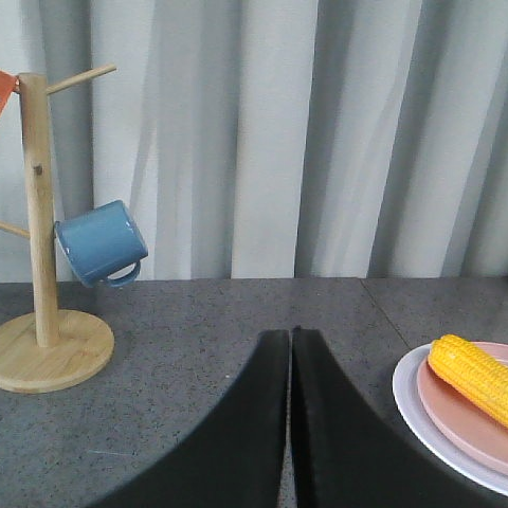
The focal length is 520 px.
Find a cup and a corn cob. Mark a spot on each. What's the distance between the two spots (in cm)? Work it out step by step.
Cup: pixel (103, 242), depth ≈ 50.4 cm
Corn cob: pixel (484, 380), depth ≈ 51.6 cm
Gap across the image ≈ 39.5 cm
Depth gap = 51.6 − 50.4 = 1.2 cm
Straight-line distance = √(gap across the image² + depth gap²) = √(39.5² + 1.2²) = 39.5 cm
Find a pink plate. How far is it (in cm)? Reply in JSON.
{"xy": [474, 433], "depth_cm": 50.3}
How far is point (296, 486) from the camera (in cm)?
10.1
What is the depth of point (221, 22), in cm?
61.8
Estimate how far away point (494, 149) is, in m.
0.817
